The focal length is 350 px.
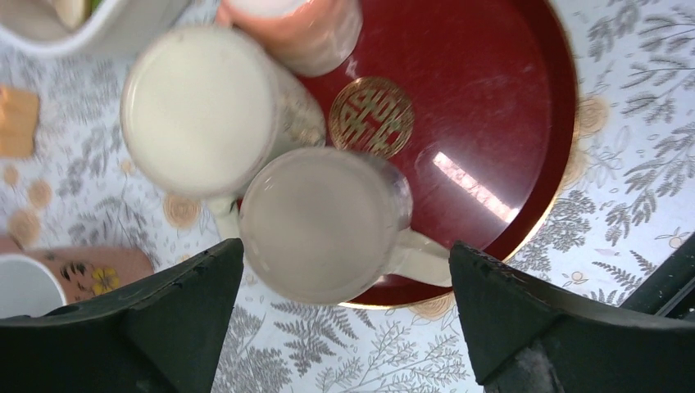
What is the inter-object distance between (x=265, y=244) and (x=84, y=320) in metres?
0.107

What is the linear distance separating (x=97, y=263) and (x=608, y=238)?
39.7 cm

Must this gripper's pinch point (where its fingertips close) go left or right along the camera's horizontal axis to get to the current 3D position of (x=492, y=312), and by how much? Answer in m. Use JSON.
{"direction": "right", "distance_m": 0.044}

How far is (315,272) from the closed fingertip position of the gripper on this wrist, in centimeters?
2.5

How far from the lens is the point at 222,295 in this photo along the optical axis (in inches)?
4.84

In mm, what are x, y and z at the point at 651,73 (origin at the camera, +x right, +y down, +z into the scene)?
(226, -95, 261)

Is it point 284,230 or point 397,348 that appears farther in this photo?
point 397,348

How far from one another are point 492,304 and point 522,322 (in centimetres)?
1.7

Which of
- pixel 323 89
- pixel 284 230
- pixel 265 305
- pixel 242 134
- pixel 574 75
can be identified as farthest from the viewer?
pixel 265 305

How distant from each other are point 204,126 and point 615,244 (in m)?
0.307

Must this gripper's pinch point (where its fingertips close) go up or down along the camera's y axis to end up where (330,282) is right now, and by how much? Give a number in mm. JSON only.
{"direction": "down", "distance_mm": 19}

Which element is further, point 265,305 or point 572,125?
point 265,305

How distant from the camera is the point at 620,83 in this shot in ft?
0.867

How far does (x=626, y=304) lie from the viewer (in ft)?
0.889

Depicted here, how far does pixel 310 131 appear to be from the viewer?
9.78 inches

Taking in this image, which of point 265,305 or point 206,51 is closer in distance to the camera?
point 206,51

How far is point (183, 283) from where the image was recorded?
95mm

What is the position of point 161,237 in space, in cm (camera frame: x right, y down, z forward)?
(-18.0, 3.5, 33.4)

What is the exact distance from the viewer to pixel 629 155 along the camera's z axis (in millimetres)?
266

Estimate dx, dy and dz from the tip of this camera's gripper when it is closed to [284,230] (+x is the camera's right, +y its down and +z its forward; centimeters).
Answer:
(-2.8, -0.5, 1.6)

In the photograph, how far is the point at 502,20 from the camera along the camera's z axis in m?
0.273

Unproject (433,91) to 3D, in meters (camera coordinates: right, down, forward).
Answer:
(0.068, -0.088, 0.284)

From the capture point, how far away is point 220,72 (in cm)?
19.6

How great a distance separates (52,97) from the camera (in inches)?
13.68

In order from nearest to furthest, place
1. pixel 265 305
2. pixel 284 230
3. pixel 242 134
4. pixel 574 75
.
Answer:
pixel 284 230 < pixel 242 134 < pixel 574 75 < pixel 265 305

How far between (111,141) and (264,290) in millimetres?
209

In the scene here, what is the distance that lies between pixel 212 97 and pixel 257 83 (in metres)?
0.028
